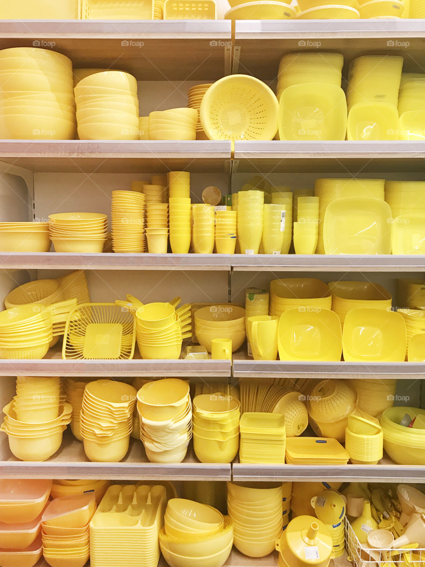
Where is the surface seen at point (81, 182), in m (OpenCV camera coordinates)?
(-0.72, -0.56, 2.12)

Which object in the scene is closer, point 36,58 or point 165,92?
point 36,58

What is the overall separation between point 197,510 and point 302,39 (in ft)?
7.11

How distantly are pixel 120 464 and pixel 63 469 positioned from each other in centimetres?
26

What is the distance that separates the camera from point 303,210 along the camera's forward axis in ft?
5.71

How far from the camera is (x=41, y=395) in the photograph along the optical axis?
178 cm

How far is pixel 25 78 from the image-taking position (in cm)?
165

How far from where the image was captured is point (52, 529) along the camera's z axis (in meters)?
1.71

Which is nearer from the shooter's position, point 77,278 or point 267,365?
point 267,365

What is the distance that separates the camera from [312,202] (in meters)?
1.74

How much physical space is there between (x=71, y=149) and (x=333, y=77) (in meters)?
1.23

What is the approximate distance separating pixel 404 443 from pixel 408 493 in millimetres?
347

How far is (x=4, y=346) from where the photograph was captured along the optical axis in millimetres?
1696

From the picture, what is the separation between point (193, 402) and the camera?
1.86m

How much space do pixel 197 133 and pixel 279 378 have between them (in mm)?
1298

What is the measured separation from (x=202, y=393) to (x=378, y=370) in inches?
33.6

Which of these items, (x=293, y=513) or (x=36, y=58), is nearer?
(x=36, y=58)

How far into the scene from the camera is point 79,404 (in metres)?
1.91

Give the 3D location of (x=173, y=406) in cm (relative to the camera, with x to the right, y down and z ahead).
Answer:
(-17, 54, 168)

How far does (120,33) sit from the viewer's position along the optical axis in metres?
1.63

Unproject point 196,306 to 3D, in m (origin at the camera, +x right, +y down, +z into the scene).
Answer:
(-0.08, 0.12, 2.06)
